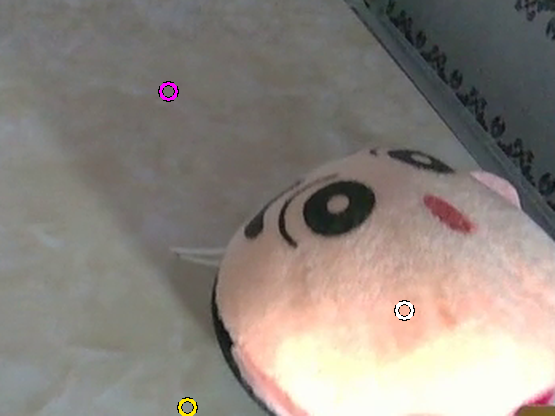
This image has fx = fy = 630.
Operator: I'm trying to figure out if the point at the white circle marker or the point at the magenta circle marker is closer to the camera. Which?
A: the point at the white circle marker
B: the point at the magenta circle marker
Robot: A: the point at the white circle marker
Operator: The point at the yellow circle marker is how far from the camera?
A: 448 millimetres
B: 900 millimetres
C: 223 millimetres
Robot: C: 223 millimetres
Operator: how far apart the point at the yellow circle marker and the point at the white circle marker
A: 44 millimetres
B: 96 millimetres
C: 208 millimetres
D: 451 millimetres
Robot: B: 96 millimetres
